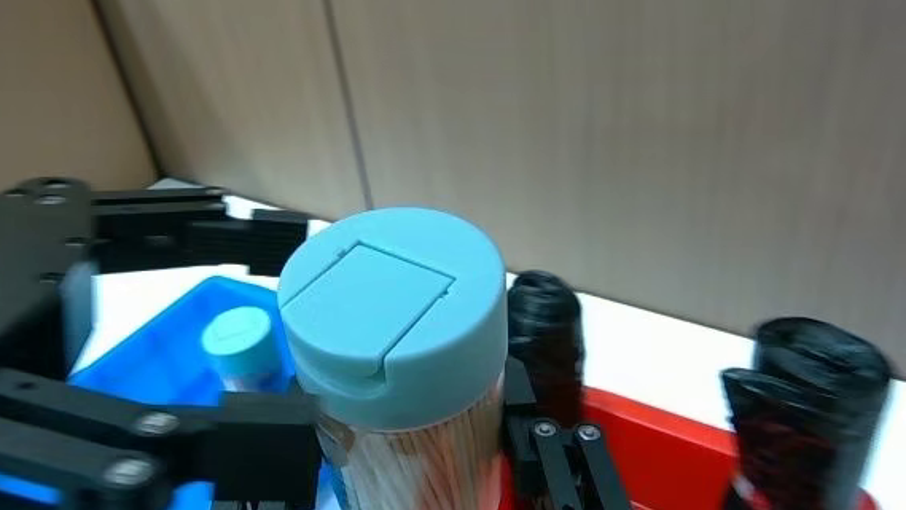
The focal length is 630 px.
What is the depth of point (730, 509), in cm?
27.9
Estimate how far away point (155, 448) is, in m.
0.096
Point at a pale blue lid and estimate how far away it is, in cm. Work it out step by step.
Position in the image: (390, 298)
Opposite edges: (283, 324), (506, 313)
Size in the image = sqrt((506 - 283)**2 + (324 - 313)**2) = 223 px
True size ~ 4.1 cm
Depth = focal length * true size / size in the image = 630 * 4.1 / 223 = 11.6 cm
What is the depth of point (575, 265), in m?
0.540
